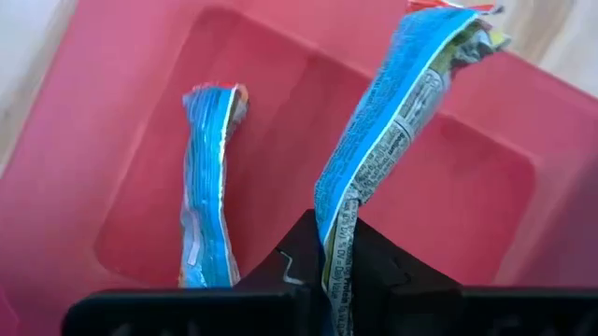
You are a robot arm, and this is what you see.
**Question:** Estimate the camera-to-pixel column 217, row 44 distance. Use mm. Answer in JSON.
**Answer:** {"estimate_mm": 173}

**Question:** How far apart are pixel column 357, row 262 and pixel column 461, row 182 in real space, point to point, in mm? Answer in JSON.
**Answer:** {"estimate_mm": 147}

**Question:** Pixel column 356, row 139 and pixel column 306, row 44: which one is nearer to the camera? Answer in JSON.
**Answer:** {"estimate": "pixel column 356, row 139"}

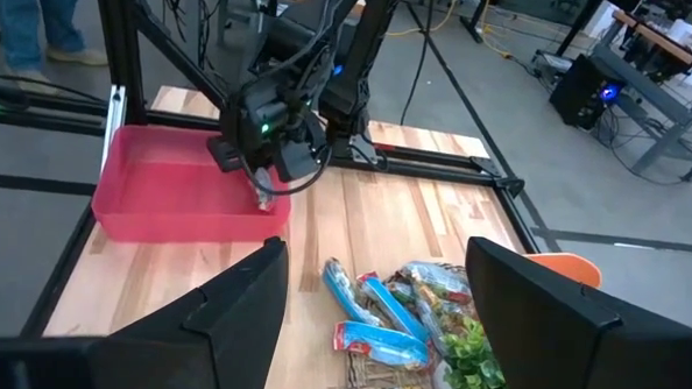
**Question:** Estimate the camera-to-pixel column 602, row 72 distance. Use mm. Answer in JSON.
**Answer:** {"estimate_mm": 2999}

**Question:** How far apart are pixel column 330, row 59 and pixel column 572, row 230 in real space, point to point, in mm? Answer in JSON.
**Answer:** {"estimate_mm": 2246}

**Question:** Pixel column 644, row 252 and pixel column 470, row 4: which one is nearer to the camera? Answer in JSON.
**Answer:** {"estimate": "pixel column 644, row 252"}

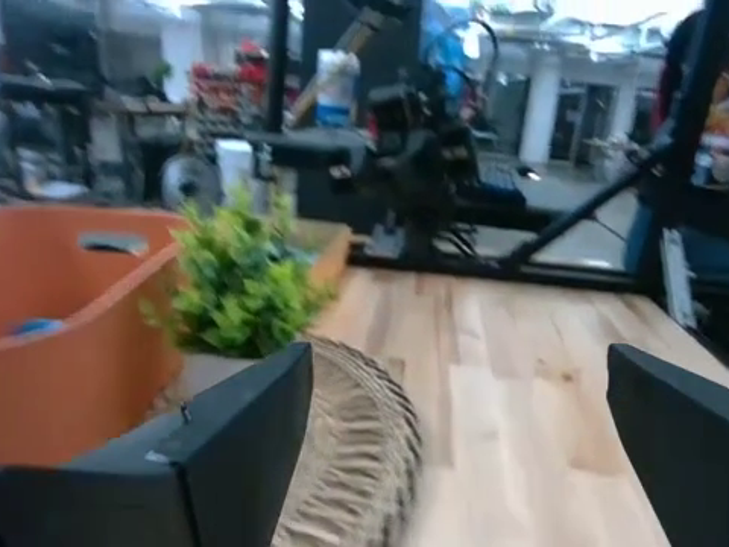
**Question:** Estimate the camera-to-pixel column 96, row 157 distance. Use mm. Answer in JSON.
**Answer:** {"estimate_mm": 3405}

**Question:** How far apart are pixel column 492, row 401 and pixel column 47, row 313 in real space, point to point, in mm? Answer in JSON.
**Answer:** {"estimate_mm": 385}

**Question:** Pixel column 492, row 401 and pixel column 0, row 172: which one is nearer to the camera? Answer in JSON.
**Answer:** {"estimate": "pixel column 492, row 401"}

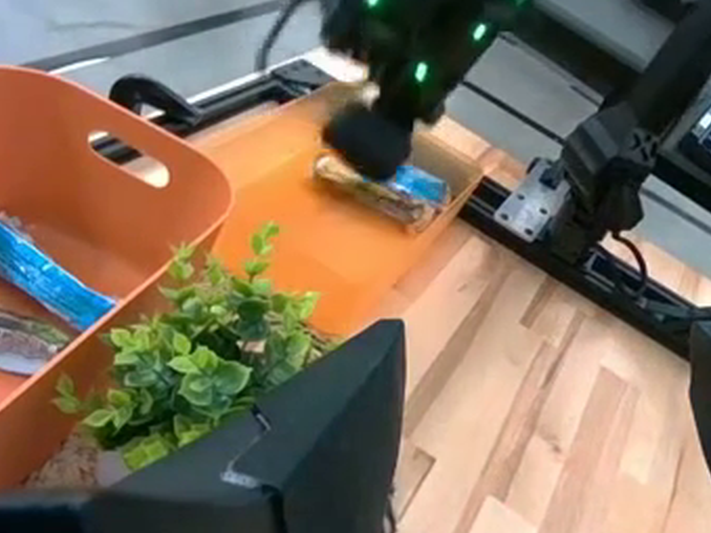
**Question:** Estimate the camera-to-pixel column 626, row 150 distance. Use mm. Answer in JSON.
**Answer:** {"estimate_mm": 590}

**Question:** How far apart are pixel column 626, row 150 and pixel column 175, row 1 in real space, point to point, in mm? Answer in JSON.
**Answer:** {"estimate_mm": 2365}

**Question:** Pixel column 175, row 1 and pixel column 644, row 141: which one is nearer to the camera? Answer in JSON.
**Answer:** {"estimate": "pixel column 644, row 141"}

